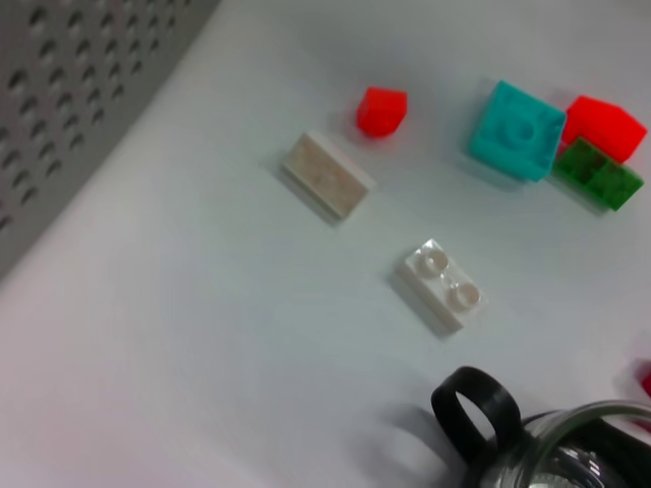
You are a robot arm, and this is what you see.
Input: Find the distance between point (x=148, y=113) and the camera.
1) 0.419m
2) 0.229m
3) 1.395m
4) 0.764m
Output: 2) 0.229m
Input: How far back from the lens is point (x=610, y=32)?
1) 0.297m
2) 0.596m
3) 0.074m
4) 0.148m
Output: 1) 0.297m
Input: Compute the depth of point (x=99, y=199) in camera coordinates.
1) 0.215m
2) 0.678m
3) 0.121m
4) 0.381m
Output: 1) 0.215m
